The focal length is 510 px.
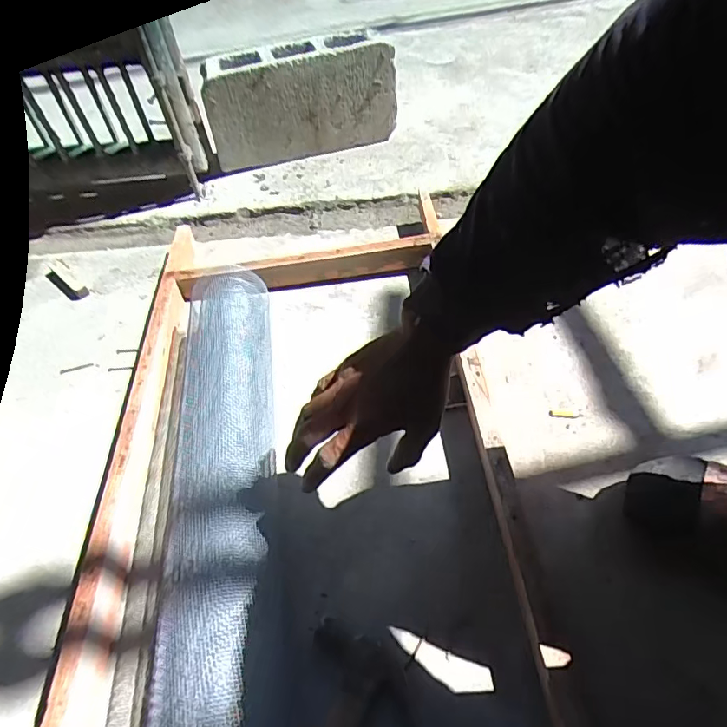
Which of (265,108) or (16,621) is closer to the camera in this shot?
(16,621)

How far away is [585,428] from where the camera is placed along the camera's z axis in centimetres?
65.4

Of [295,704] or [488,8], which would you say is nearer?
[295,704]

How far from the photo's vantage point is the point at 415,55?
129.5 centimetres

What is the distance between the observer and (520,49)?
53.62 inches

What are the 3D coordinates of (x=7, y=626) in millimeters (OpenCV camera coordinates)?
(-384, 284, 554)

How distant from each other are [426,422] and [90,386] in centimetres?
56.4

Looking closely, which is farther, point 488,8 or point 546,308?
point 488,8

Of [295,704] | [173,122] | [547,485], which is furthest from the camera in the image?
[173,122]

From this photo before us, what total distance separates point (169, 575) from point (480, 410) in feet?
1.295

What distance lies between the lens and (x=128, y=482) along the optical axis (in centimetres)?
60.0

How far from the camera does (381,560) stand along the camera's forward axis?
57.9 cm

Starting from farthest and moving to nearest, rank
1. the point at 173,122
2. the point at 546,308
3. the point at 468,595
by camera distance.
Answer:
the point at 173,122, the point at 468,595, the point at 546,308

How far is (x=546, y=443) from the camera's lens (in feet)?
2.109

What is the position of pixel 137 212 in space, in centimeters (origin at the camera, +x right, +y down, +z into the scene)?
(-44.5, -29.6, 101.2)

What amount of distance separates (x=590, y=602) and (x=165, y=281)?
0.730 meters

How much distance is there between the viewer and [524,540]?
53.0 centimetres

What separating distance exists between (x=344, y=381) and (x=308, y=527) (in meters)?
0.242

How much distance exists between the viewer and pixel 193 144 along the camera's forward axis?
960 mm

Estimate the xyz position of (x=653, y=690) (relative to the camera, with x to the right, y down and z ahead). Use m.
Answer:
(0.264, 0.297, 0.468)

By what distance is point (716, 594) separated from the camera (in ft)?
1.702

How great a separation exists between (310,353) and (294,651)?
0.439 meters

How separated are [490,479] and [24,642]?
52.7cm
